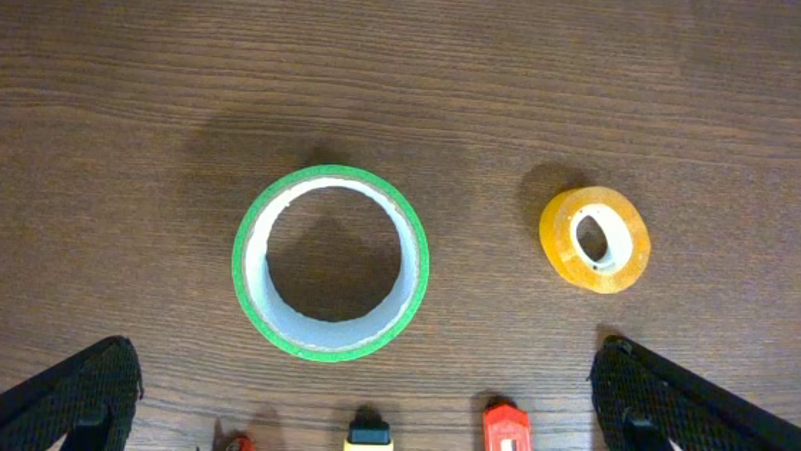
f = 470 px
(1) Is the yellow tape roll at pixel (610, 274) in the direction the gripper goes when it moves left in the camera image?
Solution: No
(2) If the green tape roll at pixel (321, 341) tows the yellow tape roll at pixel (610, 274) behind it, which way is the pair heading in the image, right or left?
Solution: Left
